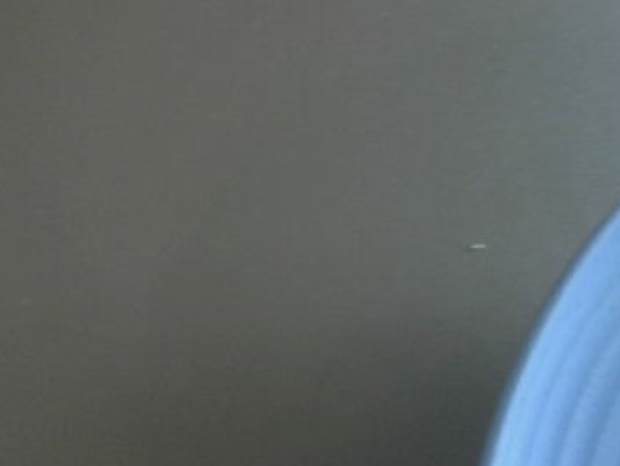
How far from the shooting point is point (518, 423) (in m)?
0.163

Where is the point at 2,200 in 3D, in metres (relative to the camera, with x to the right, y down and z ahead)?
(-0.076, -0.008, 0.211)

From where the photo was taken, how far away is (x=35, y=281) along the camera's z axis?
21.0cm

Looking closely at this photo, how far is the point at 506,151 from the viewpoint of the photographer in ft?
0.761

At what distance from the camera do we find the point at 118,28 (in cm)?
21.8

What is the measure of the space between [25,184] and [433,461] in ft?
0.421

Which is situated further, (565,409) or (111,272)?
(111,272)

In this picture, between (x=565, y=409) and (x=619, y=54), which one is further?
(x=619, y=54)

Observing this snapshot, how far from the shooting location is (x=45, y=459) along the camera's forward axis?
206mm

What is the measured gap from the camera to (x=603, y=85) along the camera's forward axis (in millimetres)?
239

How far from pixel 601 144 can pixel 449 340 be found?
7.7 cm

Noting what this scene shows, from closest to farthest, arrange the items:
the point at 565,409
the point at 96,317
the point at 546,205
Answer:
the point at 565,409 < the point at 96,317 < the point at 546,205

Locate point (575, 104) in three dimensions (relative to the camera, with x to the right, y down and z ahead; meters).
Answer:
(0.081, -0.039, 0.237)

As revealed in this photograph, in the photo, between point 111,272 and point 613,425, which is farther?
point 111,272

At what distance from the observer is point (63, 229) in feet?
0.695

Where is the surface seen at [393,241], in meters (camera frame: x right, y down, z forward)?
(0.023, 0.002, 0.224)

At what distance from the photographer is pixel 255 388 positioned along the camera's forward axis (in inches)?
8.43

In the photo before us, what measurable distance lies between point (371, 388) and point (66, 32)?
0.405 ft

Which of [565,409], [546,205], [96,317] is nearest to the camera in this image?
[565,409]

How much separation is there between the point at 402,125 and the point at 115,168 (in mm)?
78

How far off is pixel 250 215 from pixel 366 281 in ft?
0.119

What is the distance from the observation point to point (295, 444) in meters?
0.214

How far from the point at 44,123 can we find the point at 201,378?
0.076 metres
